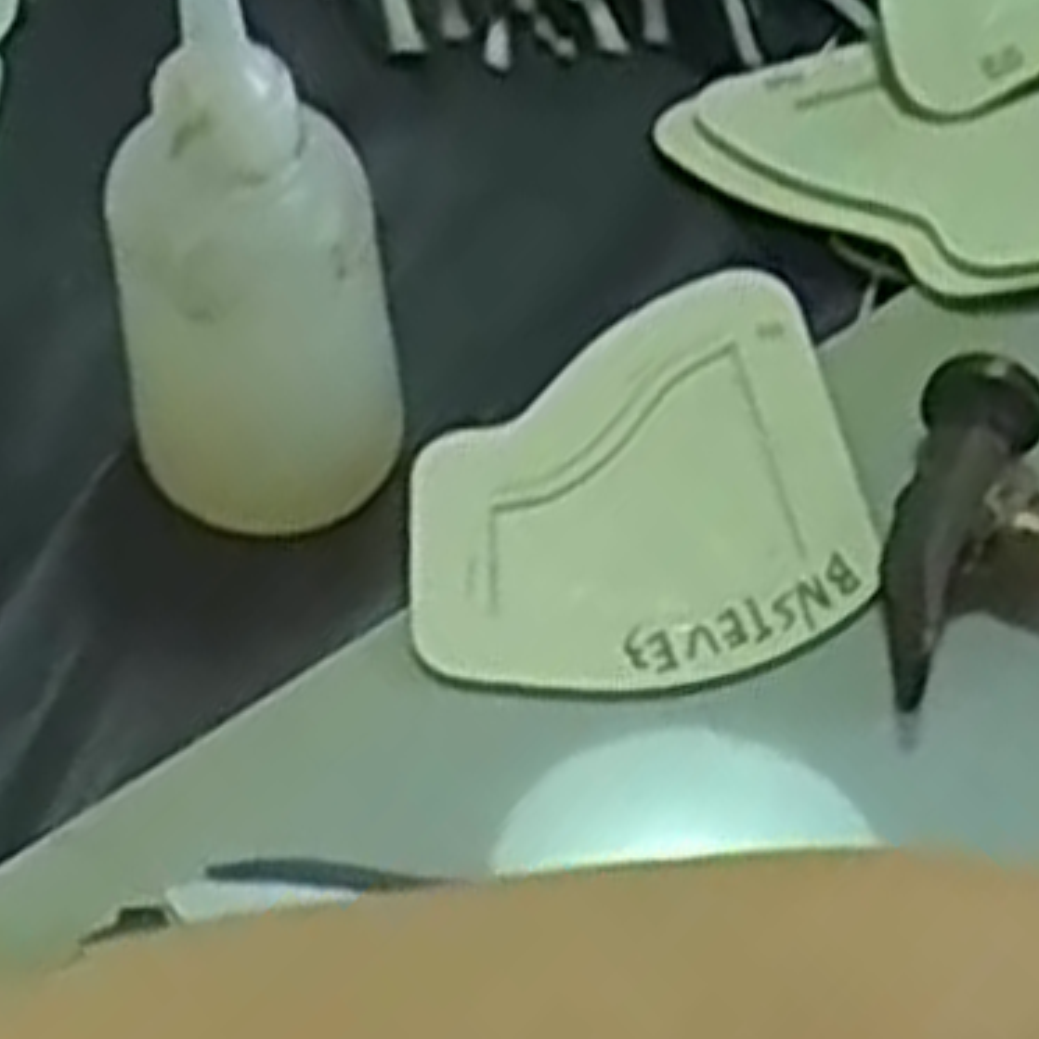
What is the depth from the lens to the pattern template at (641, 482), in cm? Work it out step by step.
Edges: (407, 533), (878, 533)
Real span parallel to the image plane ≈ 11.5 cm
Apparent span = 878 − 407 = 471 px
Focal length ≈ 2150 px
Depth = focal length × real span / apparent span = 2150 × 11.5 / 471 = 52.5 cm
